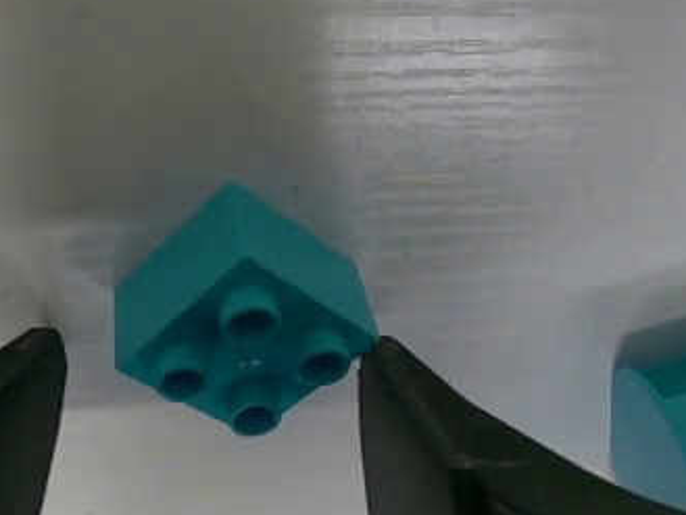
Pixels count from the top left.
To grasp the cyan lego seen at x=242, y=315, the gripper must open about 4 cm.
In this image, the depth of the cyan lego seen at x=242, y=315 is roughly 13 cm.
